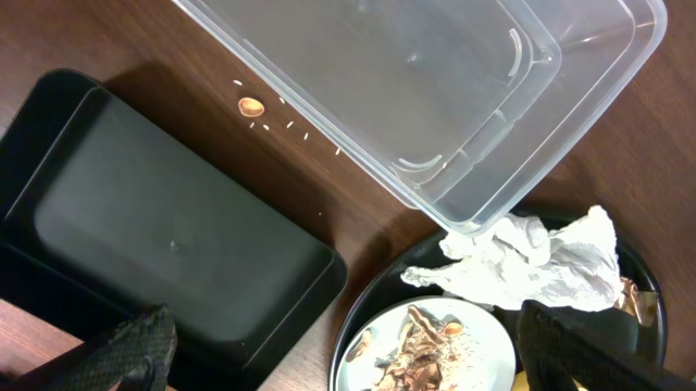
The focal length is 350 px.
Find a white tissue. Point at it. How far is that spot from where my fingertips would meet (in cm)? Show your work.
Where the fingertips would meet: at (346, 320), depth ≈ 9.5 cm
White tissue: at (525, 262), depth ≈ 31.8 cm
Forward = object depth - fingertip depth = 31.8 - 9.5 = 22.3 cm
Right of the fingertips ≈ 16.0 cm
Down from the fingertips ≈ 2.6 cm
Total distance = sqrt(forward^2 + right^2 + down^2) = sqrt(22.3^2 + 16.0^2 + 2.6^2) = 27.6 cm
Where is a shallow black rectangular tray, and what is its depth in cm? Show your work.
Pixel: (73, 120)
Edges: (81, 338), (205, 163)
Apparent size = sqrt((205 - 81)^2 + (338 - 163)^2) = 214 px
True size ≈ 18.0 cm
Distance = focal length * true size / apparent size = 350 * 18.0 / 214 = 29.4 cm
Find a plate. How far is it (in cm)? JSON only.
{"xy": [446, 308], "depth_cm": 35.1}
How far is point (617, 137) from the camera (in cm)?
33.9
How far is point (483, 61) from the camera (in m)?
0.306
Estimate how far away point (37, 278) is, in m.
0.302
